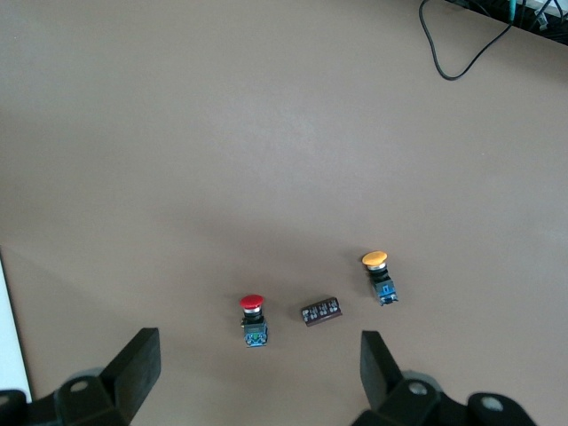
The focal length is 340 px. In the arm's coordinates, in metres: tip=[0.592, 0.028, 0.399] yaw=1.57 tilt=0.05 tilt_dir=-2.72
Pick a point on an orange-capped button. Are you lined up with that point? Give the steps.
Orange-capped button: pixel (379, 272)
Where the gripper would land: (282, 233)
Gap right in the picture ≈ 0.151 m
Gap up in the picture ≈ -0.060 m
Picture right, in the arm's axes = (cos(yaw), sin(yaw)) = (cos(1.57), sin(1.57)) = (0.001, 1.000)
Picture up, in the arm's axes = (-sin(yaw), cos(yaw)) = (-1.000, 0.001)
Move = gap right × picture right + gap up × picture up = 0.151 × (0.001, 1.000) + (-0.060) × (-1.000, 0.001) = (0.060, 0.151) m
Goal = tip + move = (0.592, 0.028) + (0.060, 0.151) = (0.652, 0.179) m
Distance to move = √(0.060² + 0.151²) = 0.162 m
Lined up (within 0.02 m)? 0.162 ≥ 0.02, so no
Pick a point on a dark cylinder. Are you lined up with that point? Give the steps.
Dark cylinder: pixel (321, 312)
Where the gripper would land: (282, 233)
Gap right in the picture ≈ 0.062 m
Gap up in the picture ≈ -0.128 m
Picture right, in the arm's axes = (cos(yaw), sin(yaw)) = (cos(1.57), sin(1.57)) = (0.001, 1.000)
Picture up, in the arm's axes = (-sin(yaw), cos(yaw)) = (-1.000, 0.001)
Move = gap right × picture right + gap up × picture up = 0.062 × (0.001, 1.000) + (-0.128) × (-1.000, 0.001) = (0.128, 0.062) m
Goal = tip + move = (0.592, 0.028) + (0.128, 0.062) = (0.720, 0.090) m
Distance to move = √(0.128² + 0.062²) = 0.142 m
Lined up (within 0.02 m)? 0.142 ≥ 0.02, so no
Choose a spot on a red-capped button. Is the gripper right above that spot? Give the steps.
Red-capped button: pixel (253, 316)
Where the gripper would land: (282, 233)
Gap right in the picture ≈ -0.048 m
Gap up in the picture ≈ -0.131 m
Picture right, in the arm's axes = (cos(yaw), sin(yaw)) = (cos(1.57), sin(1.57)) = (0.001, 1.000)
Picture up, in the arm's axes = (-sin(yaw), cos(yaw)) = (-1.000, 0.001)
Move = gap right × picture right + gap up × picture up = -0.048 × (0.001, 1.000) + (-0.131) × (-1.000, 0.001) = (0.131, -0.048) m
Goal = tip + move = (0.592, 0.028) + (0.131, -0.048) = (0.723, -0.020) m
Distance to move = √(0.131² + (-0.048)²) = 0.140 m
Lined up (within 0.02 m)? 0.140 ≥ 0.02, so no
